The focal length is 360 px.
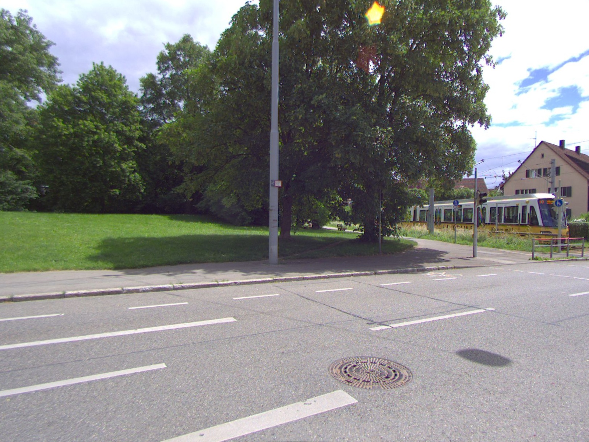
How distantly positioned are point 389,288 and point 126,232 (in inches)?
607

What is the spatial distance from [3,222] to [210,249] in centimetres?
1493

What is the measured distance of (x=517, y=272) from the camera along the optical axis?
452 inches

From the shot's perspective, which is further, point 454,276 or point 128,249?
point 128,249

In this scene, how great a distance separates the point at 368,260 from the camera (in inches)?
513

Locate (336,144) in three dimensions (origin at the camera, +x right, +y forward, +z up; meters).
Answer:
(1.44, 12.48, 2.54)

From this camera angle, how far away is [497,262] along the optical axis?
47.3ft

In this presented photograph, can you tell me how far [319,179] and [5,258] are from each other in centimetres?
1003

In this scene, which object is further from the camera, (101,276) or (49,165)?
(49,165)

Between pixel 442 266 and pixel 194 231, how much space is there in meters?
14.2

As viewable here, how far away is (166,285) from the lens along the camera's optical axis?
825 cm

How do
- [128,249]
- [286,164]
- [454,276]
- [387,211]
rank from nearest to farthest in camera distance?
[454,276], [128,249], [286,164], [387,211]

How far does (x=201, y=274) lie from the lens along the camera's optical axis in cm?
935

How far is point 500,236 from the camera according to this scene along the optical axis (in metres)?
24.3

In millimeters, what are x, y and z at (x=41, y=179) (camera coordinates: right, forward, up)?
(-27465, 39693, 4268)

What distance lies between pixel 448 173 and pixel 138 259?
45.6ft

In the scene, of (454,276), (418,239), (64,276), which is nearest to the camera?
(64,276)

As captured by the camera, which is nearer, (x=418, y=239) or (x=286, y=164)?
(x=286, y=164)

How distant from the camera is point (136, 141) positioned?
1403 inches

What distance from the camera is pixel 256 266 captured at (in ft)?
36.3

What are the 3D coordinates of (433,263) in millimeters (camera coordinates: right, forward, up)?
(4926, 12817, -1464)

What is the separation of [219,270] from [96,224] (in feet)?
54.6

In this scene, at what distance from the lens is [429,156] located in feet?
47.8
